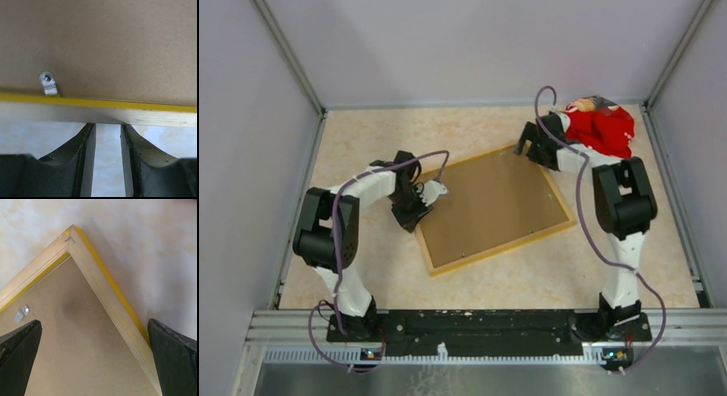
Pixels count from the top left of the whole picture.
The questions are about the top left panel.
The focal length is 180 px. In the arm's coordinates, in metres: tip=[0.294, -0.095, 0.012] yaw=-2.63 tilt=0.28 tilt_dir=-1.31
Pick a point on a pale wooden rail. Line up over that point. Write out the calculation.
Pale wooden rail: at (178, 116)
Spot straight below the gripper: (108, 120)
Gap right in the image ≈ 0.059 m
Gap up in the image ≈ 0.003 m
Image right, in the arm's axes = (cos(yaw), sin(yaw)) = (cos(-2.63), sin(-2.63)) = (-0.872, -0.490)
Image up, in the arm's axes = (-sin(yaw), cos(yaw)) = (0.490, -0.872)
Move = gap right × image right + gap up × image up = 0.059 × (-0.872, -0.490) + 0.003 × (0.490, -0.872) = (-0.050, -0.032) m
Target = tip + move = (0.294, -0.095) + (-0.050, -0.032) = (0.244, -0.127) m
Length of the move = √((-0.050)² + (-0.032)²) = 0.059 m
Lined up before moving (within 0.02 m)? 0.059 ≥ 0.02, so no
